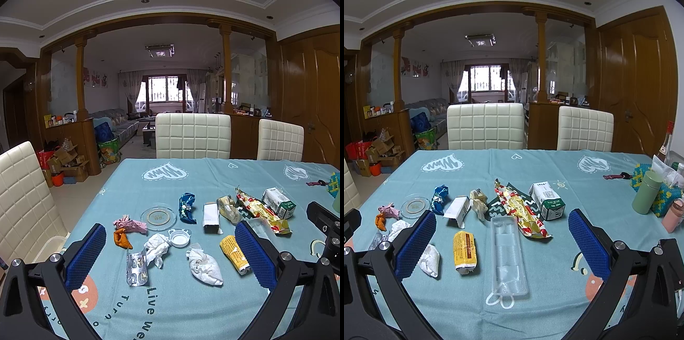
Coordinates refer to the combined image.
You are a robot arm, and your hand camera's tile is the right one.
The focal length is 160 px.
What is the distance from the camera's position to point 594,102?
1914mm

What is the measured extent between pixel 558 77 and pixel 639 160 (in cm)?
213.3

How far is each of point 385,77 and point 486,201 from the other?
9.619 ft

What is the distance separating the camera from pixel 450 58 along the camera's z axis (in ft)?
13.56

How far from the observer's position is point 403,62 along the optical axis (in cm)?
243.6

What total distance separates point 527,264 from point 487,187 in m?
0.26

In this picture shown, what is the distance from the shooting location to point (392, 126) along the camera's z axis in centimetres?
181.7

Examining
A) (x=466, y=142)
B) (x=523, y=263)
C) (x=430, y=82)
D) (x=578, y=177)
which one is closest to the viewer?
(x=523, y=263)

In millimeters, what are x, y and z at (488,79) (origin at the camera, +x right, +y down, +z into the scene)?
(-796, -2988, 4679)

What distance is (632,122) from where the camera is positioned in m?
1.24

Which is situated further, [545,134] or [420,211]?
[545,134]

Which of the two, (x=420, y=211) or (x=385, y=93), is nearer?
(x=420, y=211)

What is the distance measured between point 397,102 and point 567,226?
252.9cm

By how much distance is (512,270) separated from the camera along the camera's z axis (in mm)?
238

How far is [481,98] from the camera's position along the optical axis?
490.8 centimetres

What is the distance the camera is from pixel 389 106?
1.86 meters

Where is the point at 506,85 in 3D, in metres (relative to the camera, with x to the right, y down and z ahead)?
(-0.200, -2.801, 4.833)
